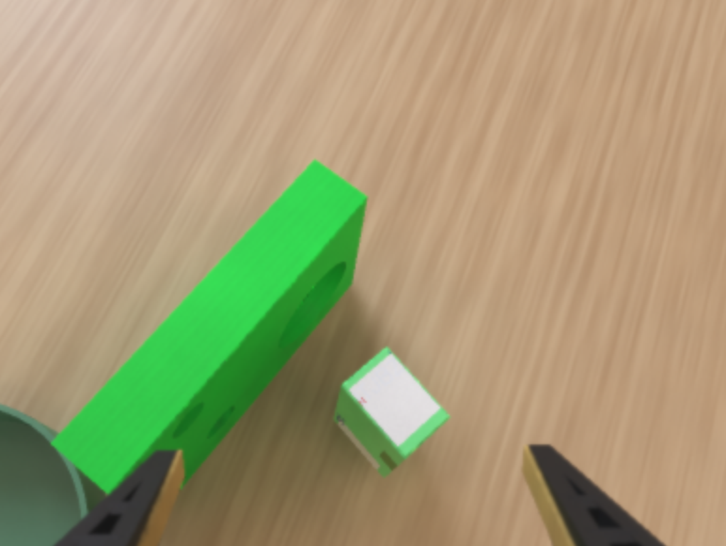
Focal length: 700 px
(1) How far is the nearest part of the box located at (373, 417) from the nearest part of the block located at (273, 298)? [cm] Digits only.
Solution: 3.0
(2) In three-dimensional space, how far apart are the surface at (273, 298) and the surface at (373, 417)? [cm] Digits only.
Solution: 5.0
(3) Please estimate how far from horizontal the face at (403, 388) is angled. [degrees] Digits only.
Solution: 0
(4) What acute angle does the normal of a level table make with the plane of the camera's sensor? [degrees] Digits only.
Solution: 68
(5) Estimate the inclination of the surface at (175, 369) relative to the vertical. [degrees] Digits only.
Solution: 90
